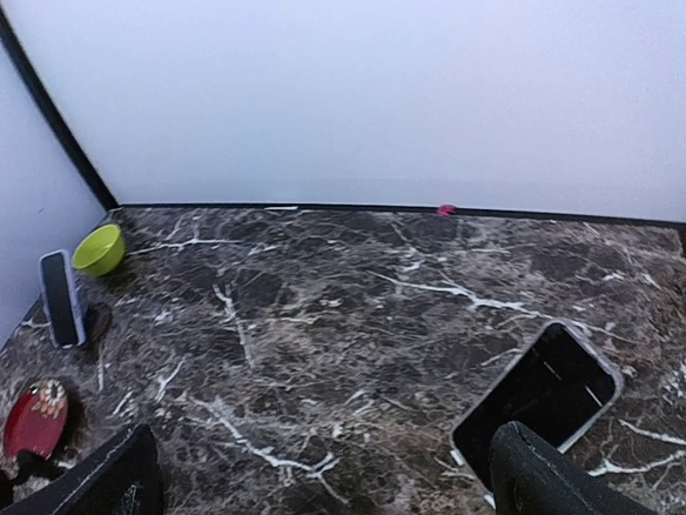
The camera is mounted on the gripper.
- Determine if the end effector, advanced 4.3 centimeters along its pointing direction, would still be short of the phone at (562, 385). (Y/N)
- Y
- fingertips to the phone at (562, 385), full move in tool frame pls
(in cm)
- Shift 16.2 centimeters to the right, 9.5 centimeters down and 10.5 centimeters forward.
